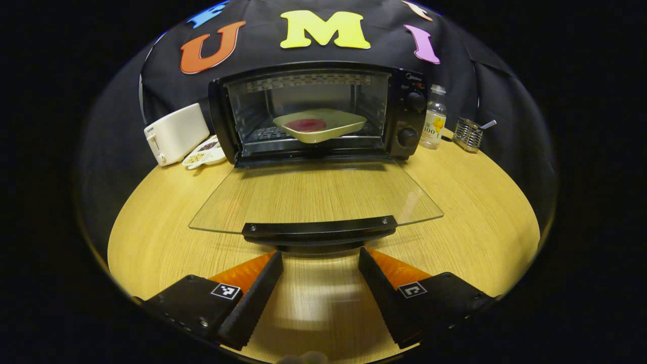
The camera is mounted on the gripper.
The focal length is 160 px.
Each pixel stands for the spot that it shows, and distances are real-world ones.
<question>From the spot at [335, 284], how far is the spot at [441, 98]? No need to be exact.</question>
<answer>43 cm</answer>
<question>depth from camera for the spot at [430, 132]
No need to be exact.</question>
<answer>29 cm</answer>
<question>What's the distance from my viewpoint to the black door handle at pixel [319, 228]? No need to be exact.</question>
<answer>13 cm</answer>
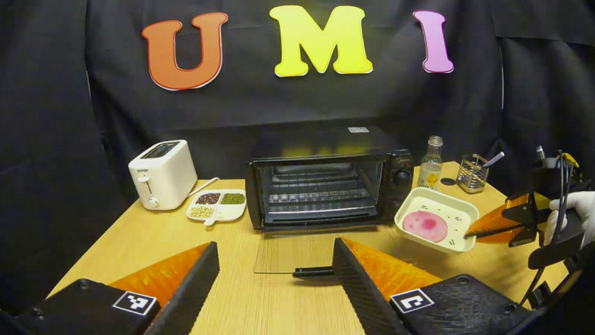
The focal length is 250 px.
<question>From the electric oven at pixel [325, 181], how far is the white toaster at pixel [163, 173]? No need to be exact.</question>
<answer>41 cm</answer>
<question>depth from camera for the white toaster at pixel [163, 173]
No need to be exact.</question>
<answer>53 cm</answer>
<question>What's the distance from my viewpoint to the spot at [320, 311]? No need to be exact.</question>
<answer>31 cm</answer>
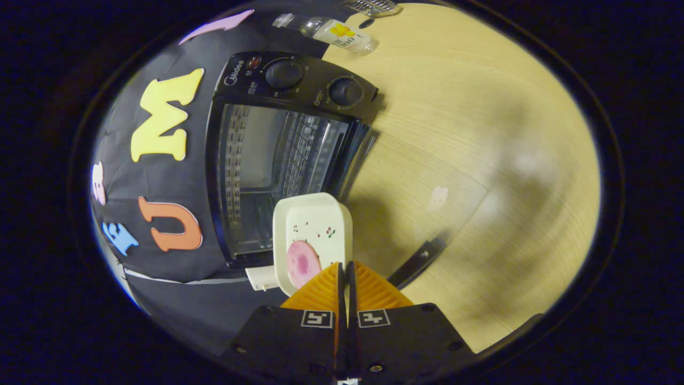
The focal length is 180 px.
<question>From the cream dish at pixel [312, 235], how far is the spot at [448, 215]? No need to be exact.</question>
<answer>15 cm</answer>
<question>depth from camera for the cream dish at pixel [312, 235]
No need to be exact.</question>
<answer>19 cm</answer>
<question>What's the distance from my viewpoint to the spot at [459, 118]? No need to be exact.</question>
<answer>12 cm</answer>
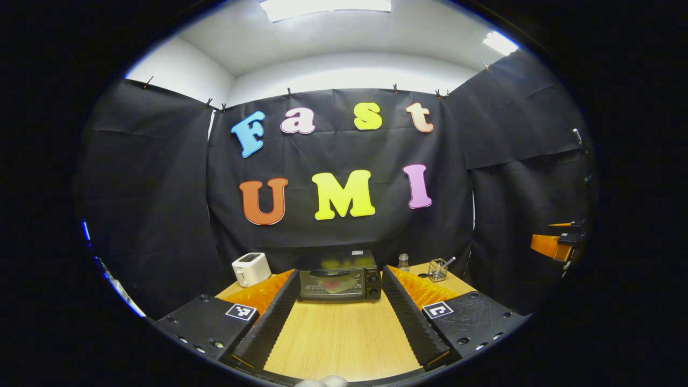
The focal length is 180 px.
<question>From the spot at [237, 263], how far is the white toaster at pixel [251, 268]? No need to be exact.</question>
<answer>7 cm</answer>
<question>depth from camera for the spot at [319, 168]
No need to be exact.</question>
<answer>95 cm</answer>
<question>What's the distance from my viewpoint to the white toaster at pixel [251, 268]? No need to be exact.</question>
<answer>65 cm</answer>
